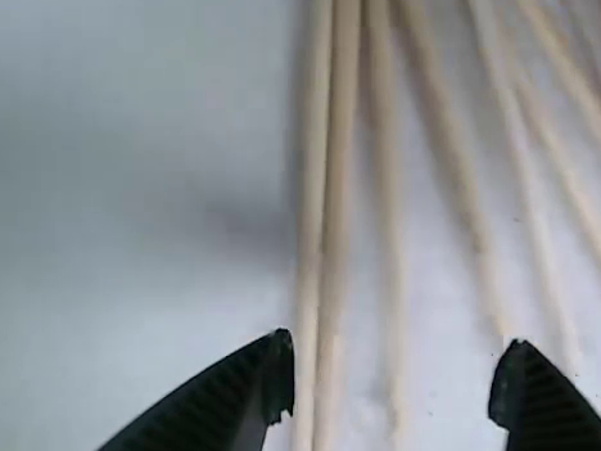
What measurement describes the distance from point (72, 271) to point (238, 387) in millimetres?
73

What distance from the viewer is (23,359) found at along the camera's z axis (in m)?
0.160

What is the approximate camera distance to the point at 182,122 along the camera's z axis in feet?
0.520

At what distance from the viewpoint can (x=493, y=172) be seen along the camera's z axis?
17.6cm

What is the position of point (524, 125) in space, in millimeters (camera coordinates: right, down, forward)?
(67, -30, 175)

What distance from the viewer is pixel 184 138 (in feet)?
0.522

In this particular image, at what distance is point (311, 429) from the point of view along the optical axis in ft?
0.586

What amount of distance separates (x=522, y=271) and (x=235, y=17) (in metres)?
0.115

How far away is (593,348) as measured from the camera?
192 mm

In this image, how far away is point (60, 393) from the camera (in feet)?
0.534

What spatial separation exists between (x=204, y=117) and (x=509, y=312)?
0.367 ft

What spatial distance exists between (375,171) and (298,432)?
0.083m

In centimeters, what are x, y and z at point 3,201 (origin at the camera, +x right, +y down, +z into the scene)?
(-7.8, -0.6, 15.3)

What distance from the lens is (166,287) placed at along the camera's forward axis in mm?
164

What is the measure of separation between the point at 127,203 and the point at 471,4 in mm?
110

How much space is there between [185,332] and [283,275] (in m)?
0.032

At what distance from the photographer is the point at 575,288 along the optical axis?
0.187 m

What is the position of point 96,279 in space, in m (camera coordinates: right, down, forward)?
(-0.056, 0.015, 0.160)
